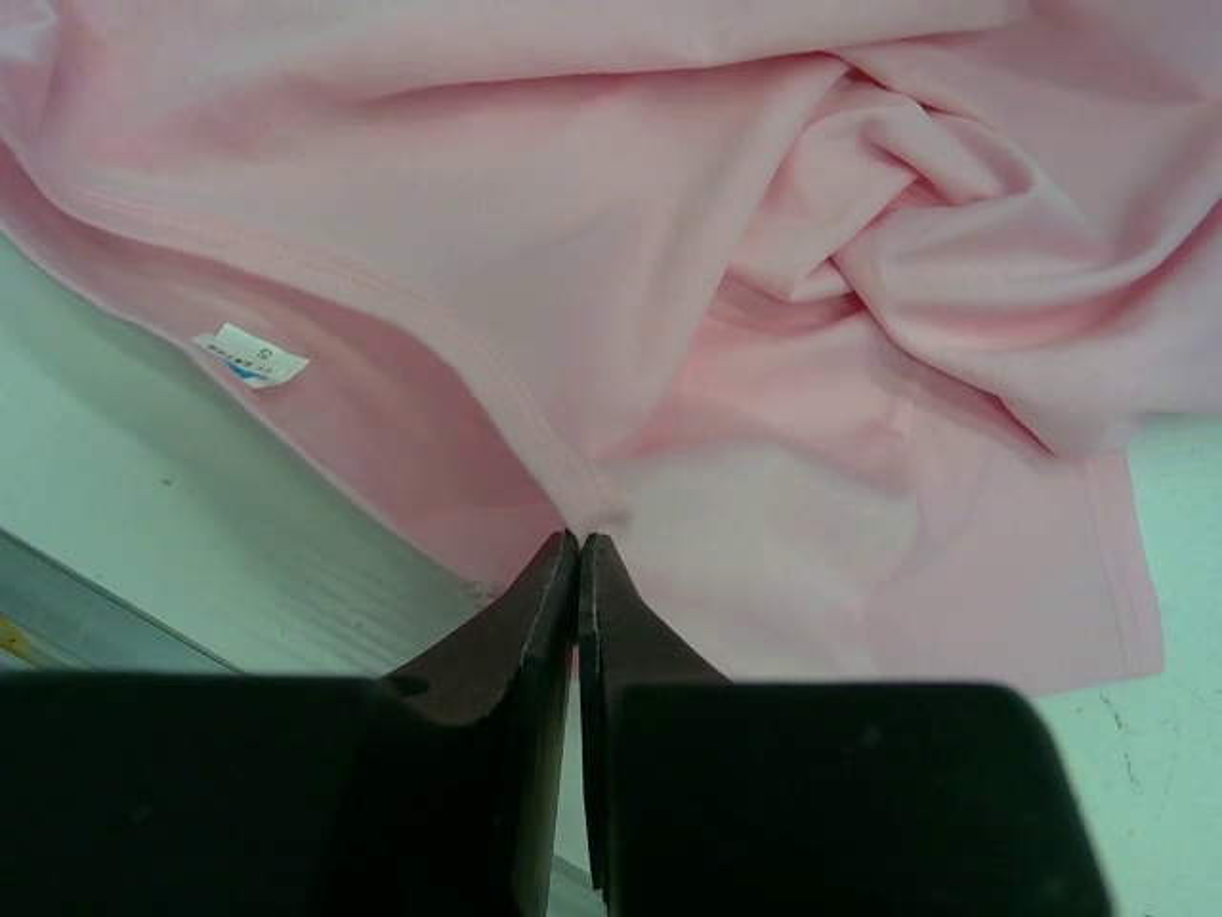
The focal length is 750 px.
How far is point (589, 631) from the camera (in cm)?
9.9
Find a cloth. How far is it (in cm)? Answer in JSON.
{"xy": [795, 297], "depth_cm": 23.7}
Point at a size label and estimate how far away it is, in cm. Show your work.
Pixel: (260, 363)
Edge pixels: (197, 336), (289, 377)
Apparent size = sqrt((289 - 197)^2 + (377 - 336)^2) = 101 px
Real size ≈ 2.8 cm
Depth = focal length * real size / apparent size = 750 * 2.8 / 101 = 20.8 cm
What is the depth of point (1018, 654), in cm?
26.3
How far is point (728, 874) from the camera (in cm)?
3.0
